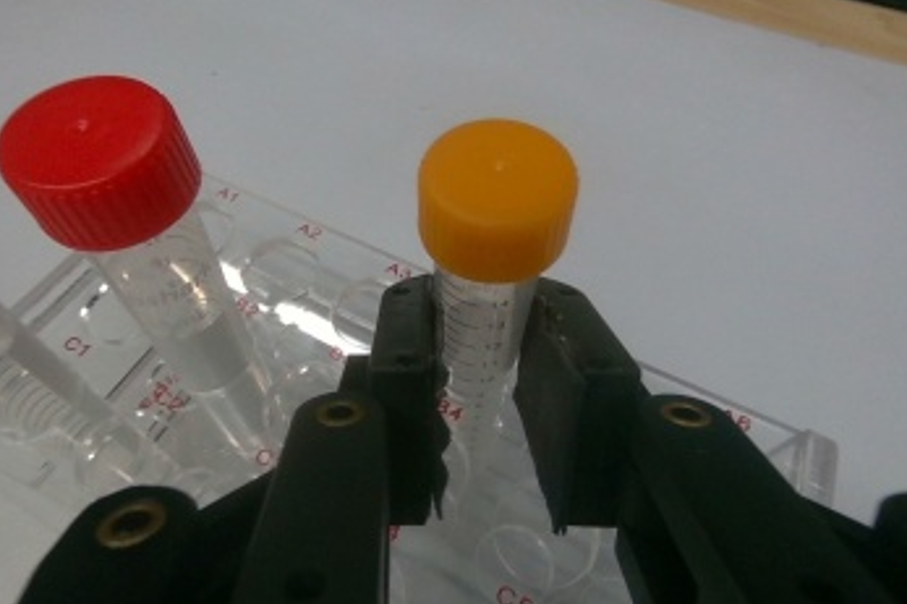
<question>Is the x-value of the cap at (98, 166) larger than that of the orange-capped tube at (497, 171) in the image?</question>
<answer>no</answer>
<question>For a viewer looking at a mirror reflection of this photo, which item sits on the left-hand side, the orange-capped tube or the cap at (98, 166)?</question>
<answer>the orange-capped tube</answer>
